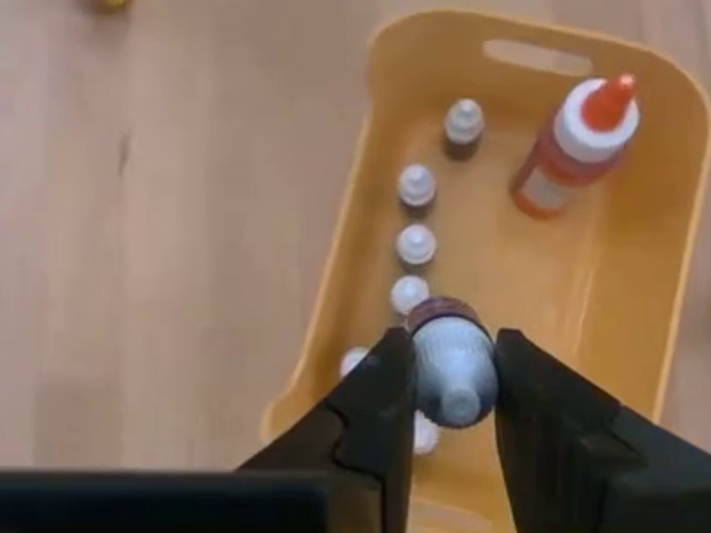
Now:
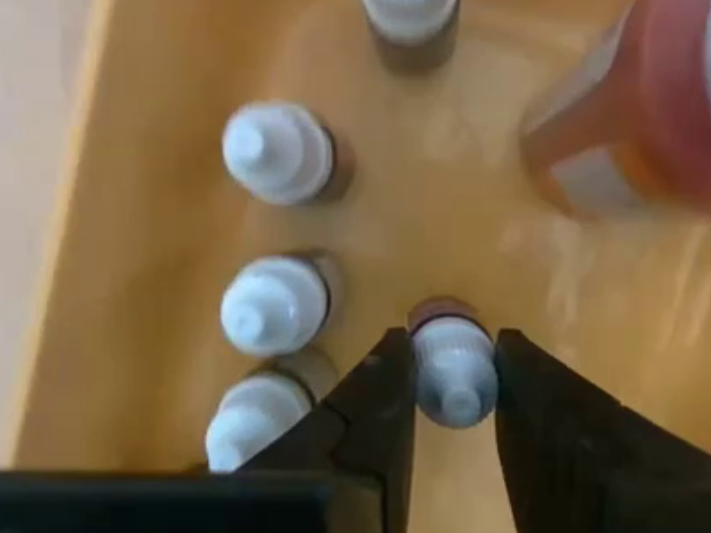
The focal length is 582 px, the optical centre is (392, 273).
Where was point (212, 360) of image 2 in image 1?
[369, 291]
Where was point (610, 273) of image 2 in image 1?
[553, 243]
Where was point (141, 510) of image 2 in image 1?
on the gripper
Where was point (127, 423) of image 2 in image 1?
[338, 310]
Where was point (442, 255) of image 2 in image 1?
[476, 238]
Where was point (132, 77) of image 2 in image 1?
[365, 155]
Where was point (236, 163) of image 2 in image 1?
[405, 184]
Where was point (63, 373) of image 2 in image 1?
[334, 266]
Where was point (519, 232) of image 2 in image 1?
[511, 227]
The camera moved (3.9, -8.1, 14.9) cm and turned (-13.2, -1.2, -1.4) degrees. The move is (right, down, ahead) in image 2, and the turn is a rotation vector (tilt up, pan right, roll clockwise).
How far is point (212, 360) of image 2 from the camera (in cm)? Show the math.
Match in image 1: (369, 291)
Lens distortion: small
Corrected for the turn = (369, 291) rotated by (13.2, 1.2, 1.4) degrees = (382, 155)
Disparity in y = 155 - 360 = -205 px
Pixels from centre = 155 - 273 = -118 px
Depth = (focal length * move down - pixels from centre * move ahead) / disparity = (582 * (-8.1) - (-118) * 14.9) / (-205) = (-4714.2 - (-1758.2)) / (-205) = -2956 / (-205) = 14.4 cm
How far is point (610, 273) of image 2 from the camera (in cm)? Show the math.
Match in image 1: (553, 243)
Lens distortion: small
Corrected for the turn = (553, 243) rotated by (13.2, 1.2, 1.4) degrees = (575, 108)
Disparity in y = 108 - 273 = -165 px
Pixels from centre = 108 - 273 = -165 px
Depth = (focal length * move down - pixels from centre * move ahead) / disparity = (582 * (-8.1) - (-165) * 14.9) / (-165) = (-4714.2 - (-2458.5)) / (-165) = -2255.7 / (-165) = 13.7 cm
